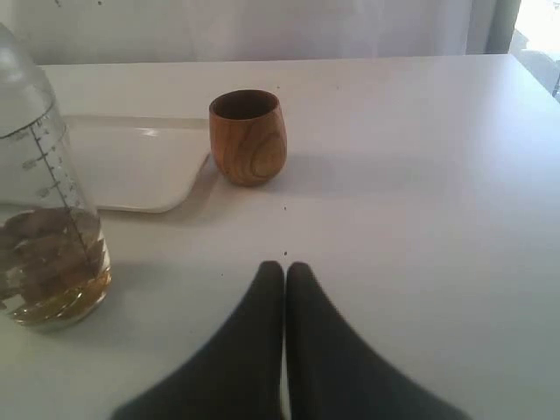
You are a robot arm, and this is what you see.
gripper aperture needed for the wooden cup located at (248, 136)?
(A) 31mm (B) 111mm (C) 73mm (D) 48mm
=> C
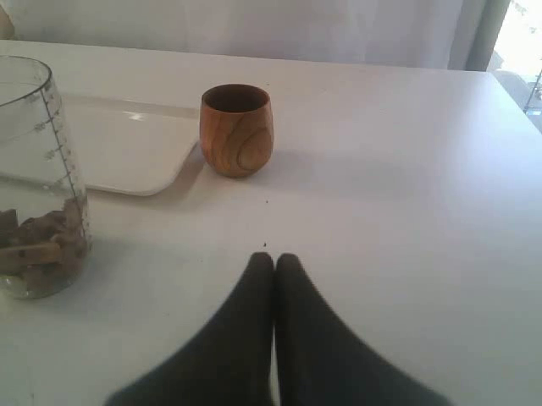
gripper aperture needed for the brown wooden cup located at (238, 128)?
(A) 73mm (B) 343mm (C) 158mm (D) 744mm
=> A
